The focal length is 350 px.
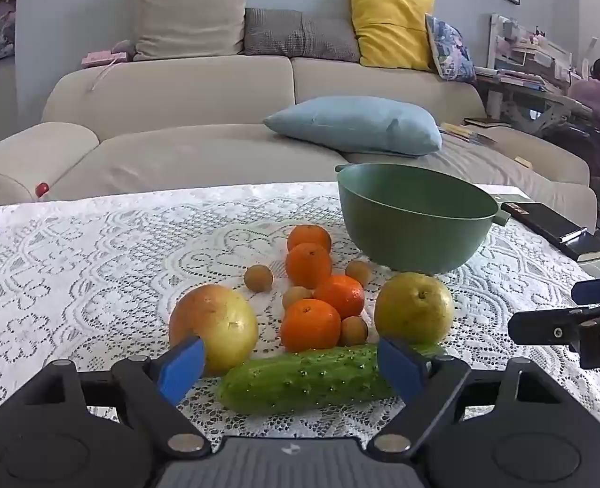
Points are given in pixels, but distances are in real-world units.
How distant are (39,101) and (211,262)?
1457mm

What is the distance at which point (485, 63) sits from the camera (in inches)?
63.31

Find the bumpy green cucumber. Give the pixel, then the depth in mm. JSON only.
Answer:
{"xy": [312, 379], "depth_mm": 203}

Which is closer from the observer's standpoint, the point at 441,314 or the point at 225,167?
the point at 441,314

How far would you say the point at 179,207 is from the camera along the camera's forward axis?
20.07 inches

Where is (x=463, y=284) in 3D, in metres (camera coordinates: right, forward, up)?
(0.185, 0.365, -0.044)

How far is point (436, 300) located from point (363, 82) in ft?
4.336

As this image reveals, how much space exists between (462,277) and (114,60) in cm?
140.7

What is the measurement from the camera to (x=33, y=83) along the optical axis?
3.591ft

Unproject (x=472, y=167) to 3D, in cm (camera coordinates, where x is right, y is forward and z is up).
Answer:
(47.5, 87.1, 21.3)

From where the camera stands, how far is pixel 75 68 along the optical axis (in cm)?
113.8

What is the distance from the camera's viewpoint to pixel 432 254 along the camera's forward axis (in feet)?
1.111

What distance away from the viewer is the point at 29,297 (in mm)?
291

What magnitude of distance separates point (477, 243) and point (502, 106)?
1669 millimetres

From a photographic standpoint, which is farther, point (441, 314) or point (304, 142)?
point (304, 142)

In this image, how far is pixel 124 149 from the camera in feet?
2.679

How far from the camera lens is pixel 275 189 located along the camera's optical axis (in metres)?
0.597

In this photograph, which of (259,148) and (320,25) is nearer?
(259,148)
